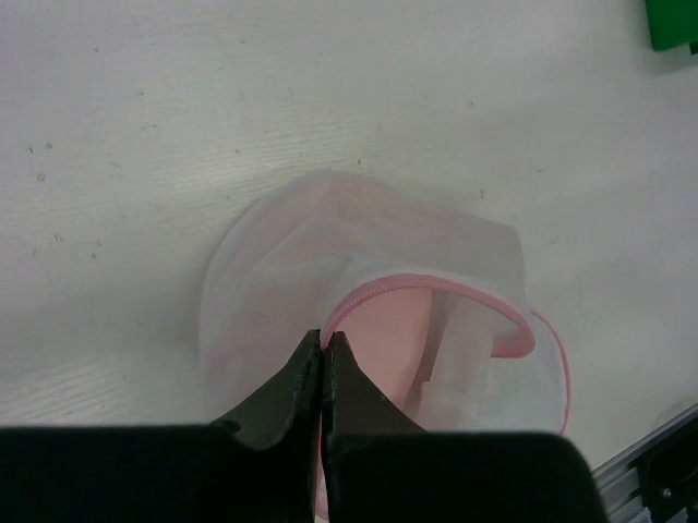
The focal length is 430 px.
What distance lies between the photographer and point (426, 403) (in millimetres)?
262

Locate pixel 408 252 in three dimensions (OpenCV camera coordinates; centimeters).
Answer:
(3.5, -0.9, 28.4)

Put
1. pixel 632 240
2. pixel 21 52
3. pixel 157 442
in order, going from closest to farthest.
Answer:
pixel 157 442
pixel 21 52
pixel 632 240

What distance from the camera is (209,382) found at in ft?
0.80

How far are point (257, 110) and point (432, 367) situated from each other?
188 mm

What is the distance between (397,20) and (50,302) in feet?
0.88

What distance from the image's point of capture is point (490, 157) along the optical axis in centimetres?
31.6

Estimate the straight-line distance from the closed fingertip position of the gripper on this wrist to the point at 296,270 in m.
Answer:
0.11

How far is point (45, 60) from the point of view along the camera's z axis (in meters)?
0.21

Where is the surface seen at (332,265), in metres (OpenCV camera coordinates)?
(-0.014, 0.000, 0.257)

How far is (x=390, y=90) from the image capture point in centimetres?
28.2

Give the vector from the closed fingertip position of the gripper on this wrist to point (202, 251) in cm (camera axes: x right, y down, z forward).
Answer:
(-7.9, -3.2, 9.3)

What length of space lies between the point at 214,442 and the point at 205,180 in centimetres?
22.8

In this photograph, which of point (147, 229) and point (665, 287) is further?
point (665, 287)

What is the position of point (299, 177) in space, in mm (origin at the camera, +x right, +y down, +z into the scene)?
(-35, -54, 261)

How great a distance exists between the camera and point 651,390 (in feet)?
1.33

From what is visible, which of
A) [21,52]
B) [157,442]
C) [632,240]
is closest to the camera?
[157,442]

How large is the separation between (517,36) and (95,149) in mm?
300

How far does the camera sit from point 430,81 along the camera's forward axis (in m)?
0.29

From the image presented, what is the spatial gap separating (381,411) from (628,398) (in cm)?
41.3

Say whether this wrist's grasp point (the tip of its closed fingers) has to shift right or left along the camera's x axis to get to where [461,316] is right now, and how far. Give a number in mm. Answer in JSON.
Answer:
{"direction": "right", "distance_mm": 72}

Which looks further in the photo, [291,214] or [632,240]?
[632,240]

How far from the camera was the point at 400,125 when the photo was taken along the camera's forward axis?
28.6cm

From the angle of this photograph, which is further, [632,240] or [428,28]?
[632,240]

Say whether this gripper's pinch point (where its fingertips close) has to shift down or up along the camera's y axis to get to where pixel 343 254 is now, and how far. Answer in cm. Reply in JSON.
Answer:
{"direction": "up", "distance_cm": 3.1}

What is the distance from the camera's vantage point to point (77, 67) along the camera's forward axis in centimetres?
21.4

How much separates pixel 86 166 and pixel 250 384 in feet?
0.48
